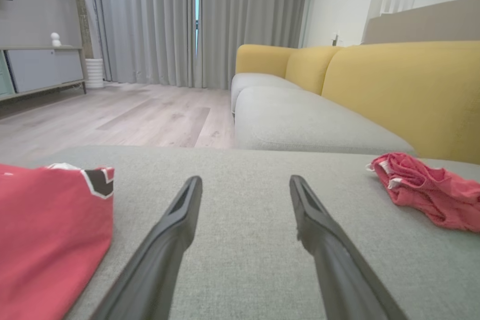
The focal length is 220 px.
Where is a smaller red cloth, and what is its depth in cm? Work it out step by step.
Position in the image: (453, 199)
Endpoints: (439, 226), (459, 176)
Span in the image = √((459 - 439)² + (226 - 176)²) = 54 px
True span ≈ 6.6 cm
Distance from the camera = focal length · true span / span in the image = 220 · 6.6 / 54 = 26.9 cm
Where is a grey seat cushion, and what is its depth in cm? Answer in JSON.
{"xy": [288, 119], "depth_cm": 77.6}
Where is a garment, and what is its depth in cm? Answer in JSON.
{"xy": [31, 215], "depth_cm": 17.0}
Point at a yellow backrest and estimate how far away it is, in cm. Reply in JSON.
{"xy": [447, 92], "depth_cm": 66.6}
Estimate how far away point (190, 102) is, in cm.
254.5
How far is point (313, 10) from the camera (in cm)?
274.9
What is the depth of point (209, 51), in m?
3.344
